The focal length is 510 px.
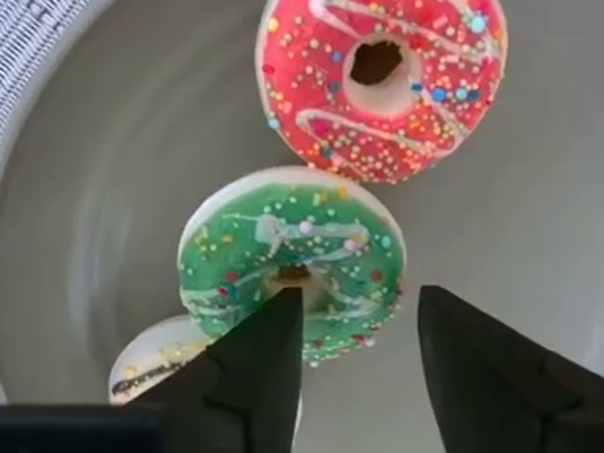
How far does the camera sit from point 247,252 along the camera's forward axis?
0.332ft

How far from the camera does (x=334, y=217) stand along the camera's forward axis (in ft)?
0.321

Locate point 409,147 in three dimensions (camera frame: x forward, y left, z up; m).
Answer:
(0.099, -0.021, 0.015)

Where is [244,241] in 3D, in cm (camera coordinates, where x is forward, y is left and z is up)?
(10.0, 1.1, -0.3)

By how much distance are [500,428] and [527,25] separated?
0.278ft

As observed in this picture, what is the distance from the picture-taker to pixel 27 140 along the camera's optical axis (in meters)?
0.128

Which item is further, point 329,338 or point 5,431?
point 329,338

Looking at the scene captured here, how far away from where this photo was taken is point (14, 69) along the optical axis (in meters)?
0.123

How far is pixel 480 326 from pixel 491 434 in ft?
0.059

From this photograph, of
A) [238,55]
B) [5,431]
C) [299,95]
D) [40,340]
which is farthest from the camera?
[40,340]

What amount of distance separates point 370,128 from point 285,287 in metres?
0.037

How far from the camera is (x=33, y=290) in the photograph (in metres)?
0.138

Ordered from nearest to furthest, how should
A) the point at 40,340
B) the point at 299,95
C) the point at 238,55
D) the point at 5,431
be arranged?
the point at 5,431 < the point at 299,95 < the point at 238,55 < the point at 40,340

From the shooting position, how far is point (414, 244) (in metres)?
0.126

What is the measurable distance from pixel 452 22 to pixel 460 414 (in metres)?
0.066

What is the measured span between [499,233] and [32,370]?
13.0 centimetres

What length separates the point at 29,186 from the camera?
0.432ft

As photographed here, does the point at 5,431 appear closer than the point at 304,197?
Yes

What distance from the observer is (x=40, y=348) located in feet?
0.460

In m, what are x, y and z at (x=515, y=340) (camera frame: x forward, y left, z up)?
(0.077, -0.033, -0.017)

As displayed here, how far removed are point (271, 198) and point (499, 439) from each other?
5.5 cm

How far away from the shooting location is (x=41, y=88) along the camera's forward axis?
12.4 cm
